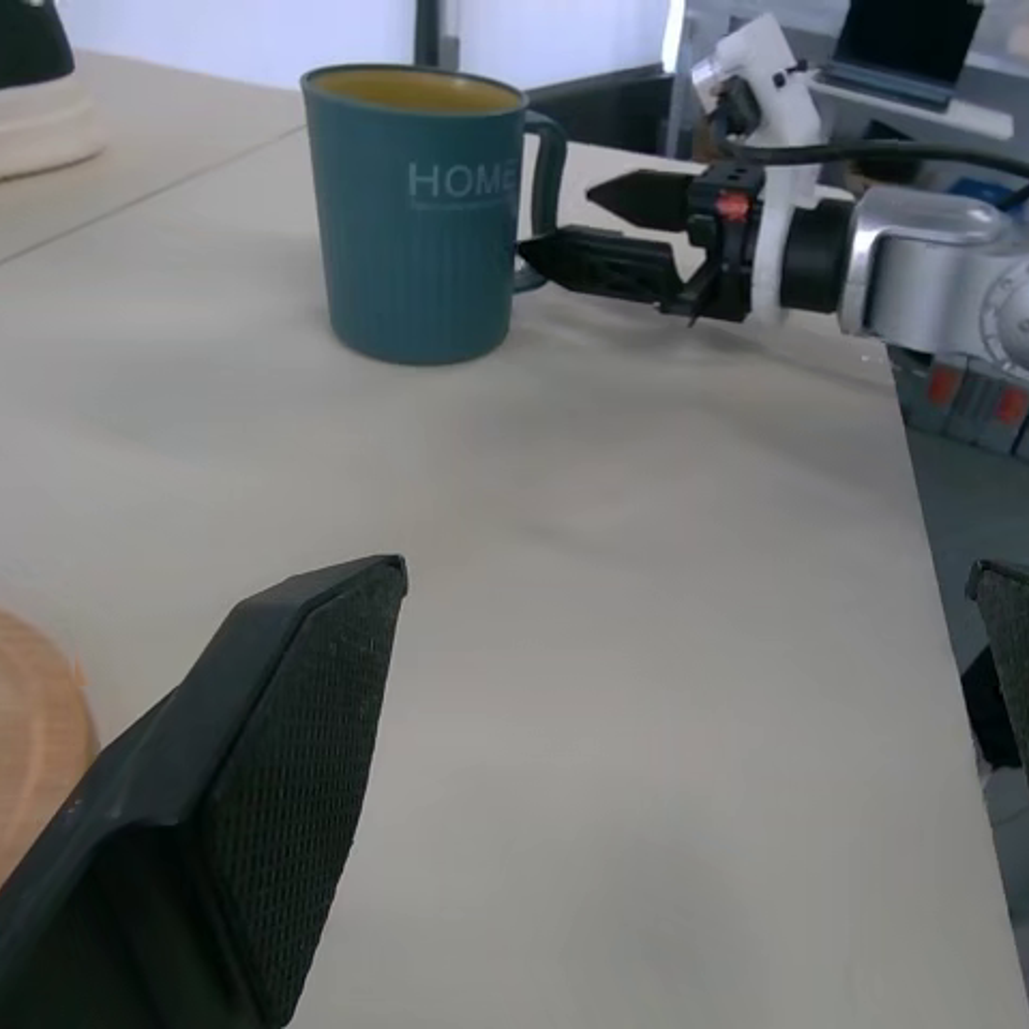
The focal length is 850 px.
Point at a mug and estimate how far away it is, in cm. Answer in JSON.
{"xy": [416, 148], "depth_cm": 29.3}
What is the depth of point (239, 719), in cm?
6.5
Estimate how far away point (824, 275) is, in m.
0.352
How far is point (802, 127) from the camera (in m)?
0.339
